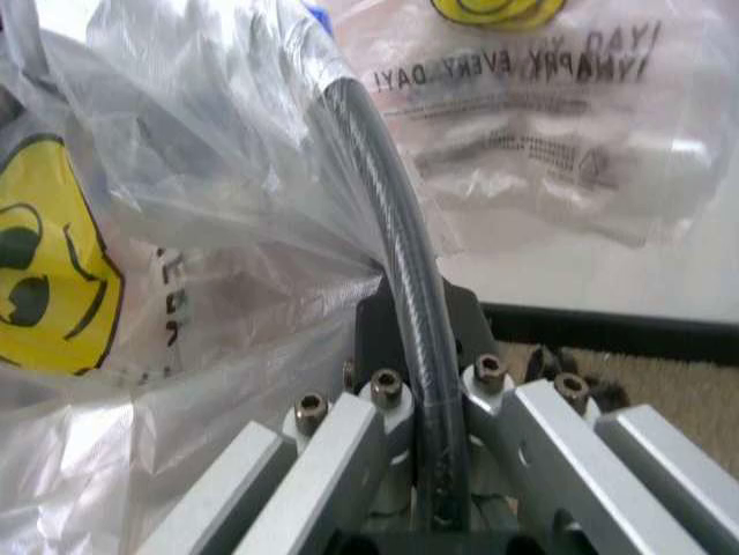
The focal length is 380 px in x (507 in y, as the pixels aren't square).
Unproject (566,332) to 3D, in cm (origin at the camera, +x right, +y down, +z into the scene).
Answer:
(27.2, 5.4, 50.4)

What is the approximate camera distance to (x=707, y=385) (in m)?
0.437

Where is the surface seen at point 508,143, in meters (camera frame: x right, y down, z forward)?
(0.147, -0.104, 0.382)

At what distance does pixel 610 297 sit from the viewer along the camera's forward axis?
0.463m

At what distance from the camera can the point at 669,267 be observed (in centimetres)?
42.0

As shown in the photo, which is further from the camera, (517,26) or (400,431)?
(517,26)

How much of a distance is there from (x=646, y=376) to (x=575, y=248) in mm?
154

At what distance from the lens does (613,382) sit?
0.469 metres

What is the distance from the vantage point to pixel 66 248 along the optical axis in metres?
0.148

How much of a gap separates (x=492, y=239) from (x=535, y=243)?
2.01 inches

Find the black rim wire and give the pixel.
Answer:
(404, 301)

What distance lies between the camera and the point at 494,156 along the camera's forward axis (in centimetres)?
39.0

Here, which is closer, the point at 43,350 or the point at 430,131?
the point at 43,350

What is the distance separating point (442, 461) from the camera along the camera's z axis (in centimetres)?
8.7

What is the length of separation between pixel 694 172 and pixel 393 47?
0.259 meters

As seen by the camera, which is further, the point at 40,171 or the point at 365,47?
the point at 365,47

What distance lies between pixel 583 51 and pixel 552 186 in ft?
0.315

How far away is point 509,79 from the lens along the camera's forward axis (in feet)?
1.174
